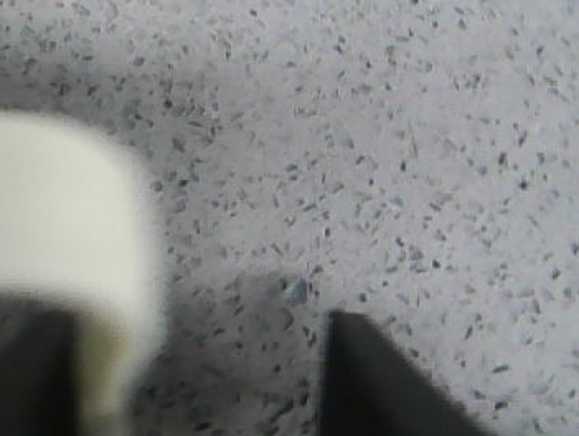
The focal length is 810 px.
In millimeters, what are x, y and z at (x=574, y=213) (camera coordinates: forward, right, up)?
(168, 55, 1)

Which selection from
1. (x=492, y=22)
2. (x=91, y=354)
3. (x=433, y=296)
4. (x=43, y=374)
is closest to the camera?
(x=43, y=374)

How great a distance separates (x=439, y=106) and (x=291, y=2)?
0.135ft

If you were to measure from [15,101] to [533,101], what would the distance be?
110 mm

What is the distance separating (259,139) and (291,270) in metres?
0.029

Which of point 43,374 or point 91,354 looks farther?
point 91,354

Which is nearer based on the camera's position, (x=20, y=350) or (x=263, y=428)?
(x=20, y=350)

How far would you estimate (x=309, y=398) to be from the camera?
0.146 m

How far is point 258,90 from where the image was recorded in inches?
6.83

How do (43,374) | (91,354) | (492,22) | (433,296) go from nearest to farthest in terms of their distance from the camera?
1. (43,374)
2. (91,354)
3. (433,296)
4. (492,22)

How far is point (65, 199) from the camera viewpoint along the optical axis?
102 millimetres

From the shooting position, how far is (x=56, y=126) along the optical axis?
0.542ft

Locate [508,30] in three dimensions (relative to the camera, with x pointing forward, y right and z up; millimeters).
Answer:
(187, 49, 42)

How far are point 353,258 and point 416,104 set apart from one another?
39mm

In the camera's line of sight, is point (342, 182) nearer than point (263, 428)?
No

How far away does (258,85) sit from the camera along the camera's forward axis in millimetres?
174

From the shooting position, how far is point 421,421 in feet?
0.285

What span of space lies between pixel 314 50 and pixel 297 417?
8.0 cm

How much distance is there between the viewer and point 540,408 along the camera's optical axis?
0.493 feet

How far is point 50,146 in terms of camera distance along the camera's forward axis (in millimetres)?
105

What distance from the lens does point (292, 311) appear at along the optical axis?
0.501 ft

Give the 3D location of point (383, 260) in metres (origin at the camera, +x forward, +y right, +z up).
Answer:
(0.159, 0.018, -0.008)

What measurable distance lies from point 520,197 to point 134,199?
77 mm
